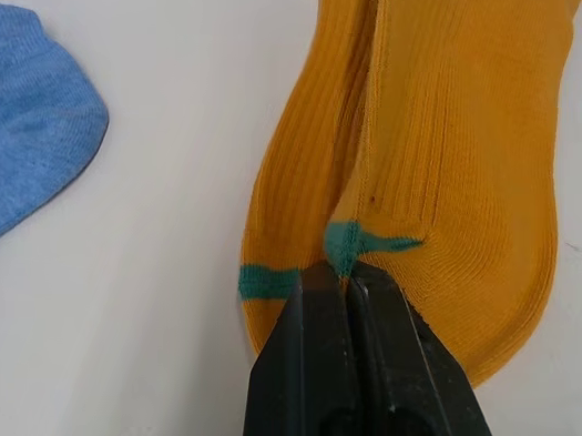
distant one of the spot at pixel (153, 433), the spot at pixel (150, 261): spot at pixel (150, 261)
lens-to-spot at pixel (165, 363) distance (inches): 4.7
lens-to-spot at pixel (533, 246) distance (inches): 4.6
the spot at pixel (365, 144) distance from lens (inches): 4.7
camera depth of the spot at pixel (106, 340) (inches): 4.9
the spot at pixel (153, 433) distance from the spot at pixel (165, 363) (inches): 0.7
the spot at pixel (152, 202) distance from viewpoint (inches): 5.6
